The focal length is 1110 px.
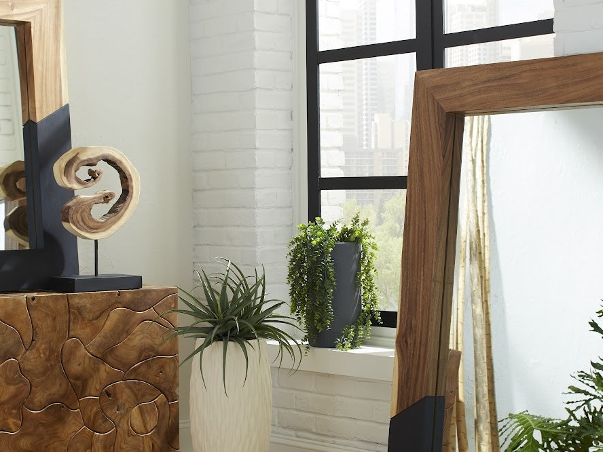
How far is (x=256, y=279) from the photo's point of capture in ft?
15.1

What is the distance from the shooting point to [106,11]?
4787mm

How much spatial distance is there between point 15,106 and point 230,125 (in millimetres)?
997

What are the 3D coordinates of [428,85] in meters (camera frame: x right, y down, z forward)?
(0.45, -0.50, 4.01)

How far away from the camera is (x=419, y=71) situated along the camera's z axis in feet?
13.7

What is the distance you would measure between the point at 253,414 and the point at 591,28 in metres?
1.76

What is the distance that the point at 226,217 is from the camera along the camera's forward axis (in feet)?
16.1

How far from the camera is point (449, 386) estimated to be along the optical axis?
3.85 meters

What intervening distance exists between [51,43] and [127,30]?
1.64 feet

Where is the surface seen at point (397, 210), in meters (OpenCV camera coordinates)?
(0.39, -0.06, 4.60)

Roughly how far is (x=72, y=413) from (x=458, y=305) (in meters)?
1.52

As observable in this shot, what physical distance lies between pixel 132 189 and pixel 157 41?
879mm

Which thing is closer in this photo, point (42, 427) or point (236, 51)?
point (42, 427)

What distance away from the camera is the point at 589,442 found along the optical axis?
3528 mm

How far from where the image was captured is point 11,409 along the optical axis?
4.00 metres

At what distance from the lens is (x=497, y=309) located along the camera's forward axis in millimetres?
3789

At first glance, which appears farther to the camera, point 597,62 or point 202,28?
point 202,28

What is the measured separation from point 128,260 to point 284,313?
721mm

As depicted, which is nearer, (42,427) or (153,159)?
(42,427)

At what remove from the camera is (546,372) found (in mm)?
3656

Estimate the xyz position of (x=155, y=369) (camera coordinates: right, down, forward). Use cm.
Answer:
(-59, 58, 444)
